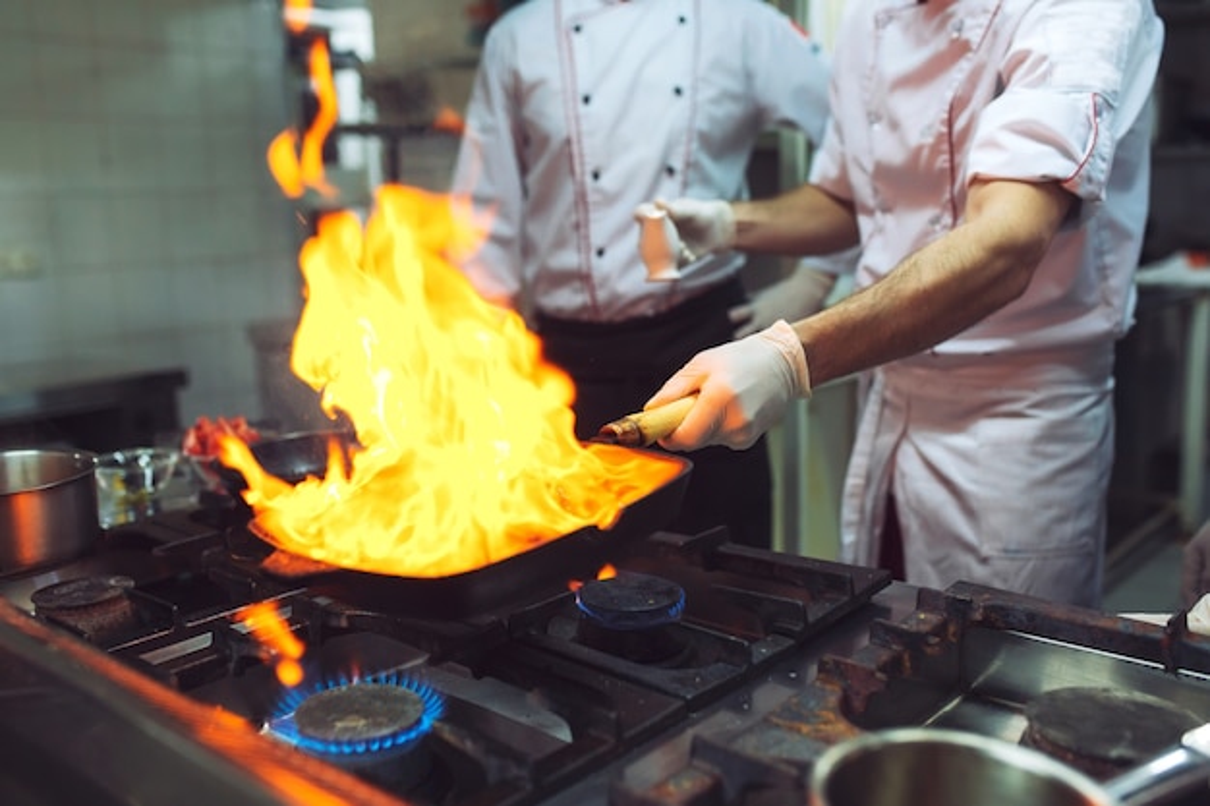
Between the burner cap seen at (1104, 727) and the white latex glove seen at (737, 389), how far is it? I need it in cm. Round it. About 38 cm, straight-line.
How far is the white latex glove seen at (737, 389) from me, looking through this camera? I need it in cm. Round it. 119 cm, roughly.
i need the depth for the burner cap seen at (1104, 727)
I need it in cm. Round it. 92 cm, roughly.
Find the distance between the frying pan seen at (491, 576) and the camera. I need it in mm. Approximately 1031 mm.
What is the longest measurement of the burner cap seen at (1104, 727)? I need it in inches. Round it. Roughly 4 in at its longest.
